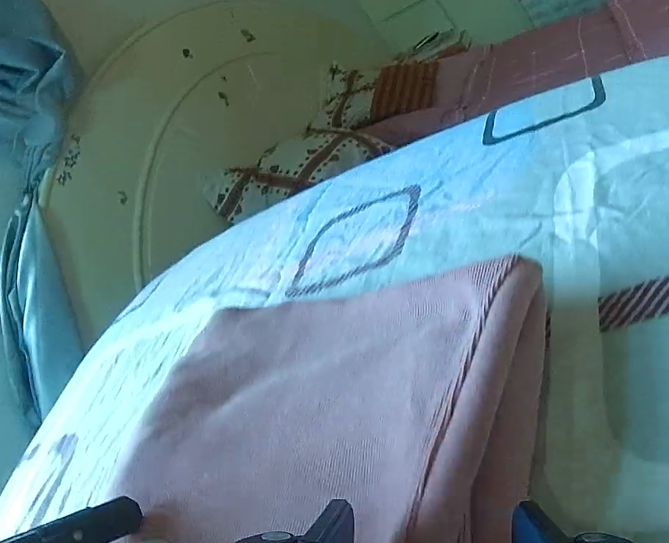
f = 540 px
[request] From this vantage point, how far off is the point at (666, 540)? Roughly is fine.
[reply] 0.13 m
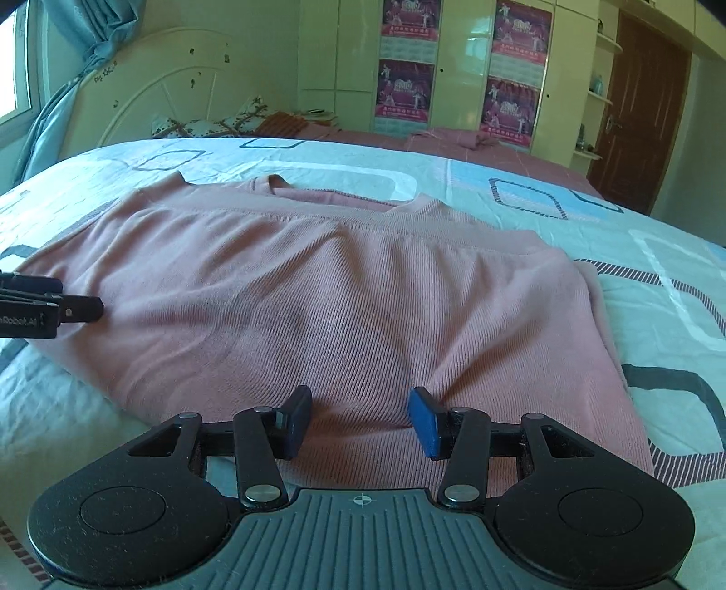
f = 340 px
[request] From this vantage point, how far off is the point at (637, 211)? Roughly is fine.
[reply] 2.35 m
